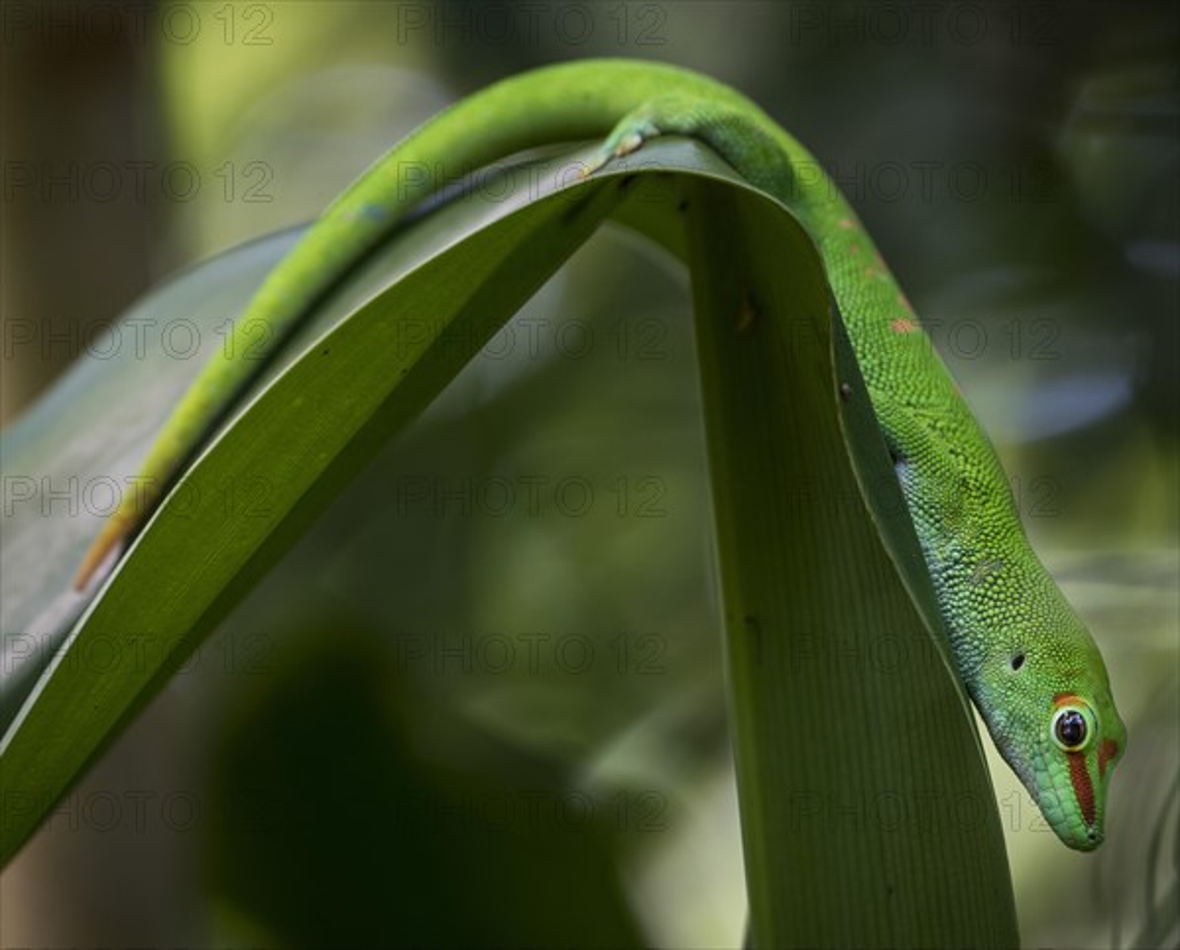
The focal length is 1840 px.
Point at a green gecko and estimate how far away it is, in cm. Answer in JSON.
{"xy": [885, 337], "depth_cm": 30.0}
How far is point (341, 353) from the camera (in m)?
0.212
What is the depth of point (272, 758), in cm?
34.2
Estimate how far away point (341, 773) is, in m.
0.335
